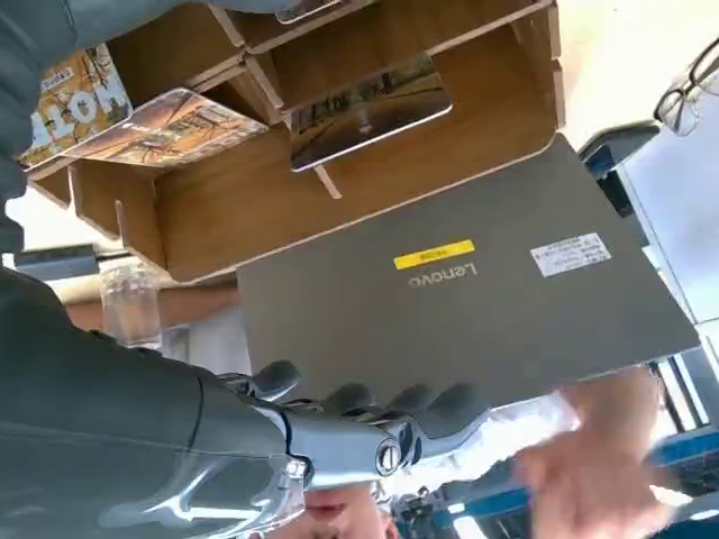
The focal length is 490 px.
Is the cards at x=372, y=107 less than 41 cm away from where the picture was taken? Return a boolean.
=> true
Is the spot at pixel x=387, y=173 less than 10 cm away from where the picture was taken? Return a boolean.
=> false
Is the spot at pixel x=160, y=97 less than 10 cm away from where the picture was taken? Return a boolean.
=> false
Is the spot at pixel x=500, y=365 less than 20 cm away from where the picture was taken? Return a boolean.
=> false
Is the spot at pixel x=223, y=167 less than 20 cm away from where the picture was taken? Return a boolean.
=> false
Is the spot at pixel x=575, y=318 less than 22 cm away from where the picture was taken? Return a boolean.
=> false
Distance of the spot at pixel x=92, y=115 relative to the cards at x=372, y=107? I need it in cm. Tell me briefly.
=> It's about 9.6 cm.
